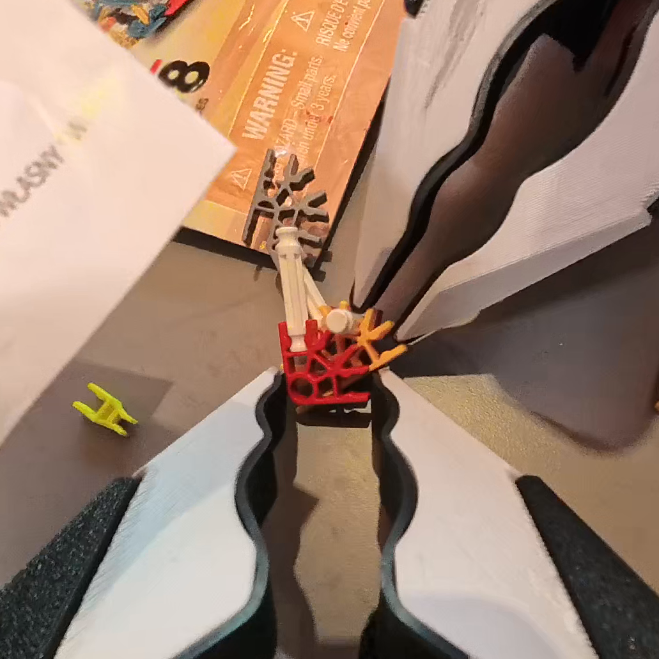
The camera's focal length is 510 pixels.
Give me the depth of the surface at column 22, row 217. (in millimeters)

About 50 millimeters

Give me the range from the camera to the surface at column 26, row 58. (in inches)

About 2.1 inches

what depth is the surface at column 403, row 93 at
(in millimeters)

About 123 millimeters

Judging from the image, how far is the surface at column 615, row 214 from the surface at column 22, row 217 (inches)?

About 4.1 inches

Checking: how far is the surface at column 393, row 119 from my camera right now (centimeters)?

About 12.7 centimeters

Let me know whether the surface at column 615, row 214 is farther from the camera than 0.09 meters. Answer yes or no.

Yes

